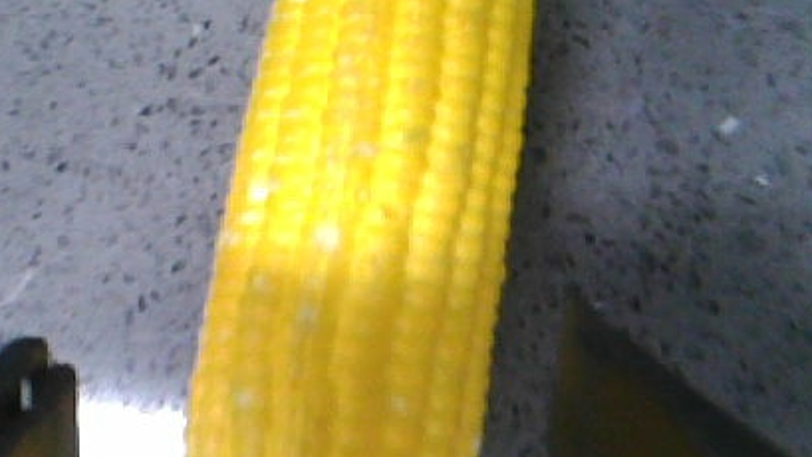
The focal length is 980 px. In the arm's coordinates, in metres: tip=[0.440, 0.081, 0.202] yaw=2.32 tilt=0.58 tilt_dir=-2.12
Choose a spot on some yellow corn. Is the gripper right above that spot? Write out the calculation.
Yellow corn: pixel (338, 390)
Where the gripper would land: (360, 383)
Offset right in the image ≈ -0.004 m
Offset up in the image ≈ -0.001 m
Image right, in the arm's axes = (cos(yaw), sin(yaw)) = (cos(2.32), sin(2.32)) = (-0.681, 0.732)
Image up, in the arm's axes = (-sin(yaw), cos(yaw)) = (-0.732, -0.681)
Move = offset right × image right + offset up × image up = -0.004 × (-0.681, 0.732) + (-0.001) × (-0.732, -0.681) = (0.003, -0.002) m
Target = tip + move = (0.440, 0.081) + (0.003, -0.002) = (0.443, 0.079) m
Distance to move = √(0.003² + (-0.002)²) = 0.004 m
Lined up (within 0.02 m)? 0.004 < 0.02, so yes
